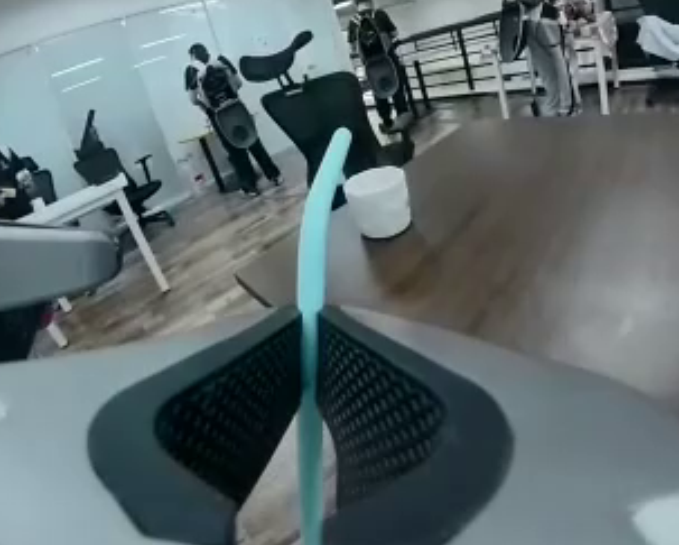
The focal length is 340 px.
1. is the straw at (317, 252) closer than 0.2m to the camera
Yes.
2. Find the distance between the point at (28, 86) and the camera.
2.34m.
3. Report the point-to-point distance between the straw at (317, 252) and the cup at (379, 205).
0.40m.
4. Could you estimate how far the point at (321, 45) is from the camera?
4.25m.
5. how far apart the point at (420, 202) and the point at (227, 180)
3.57m.
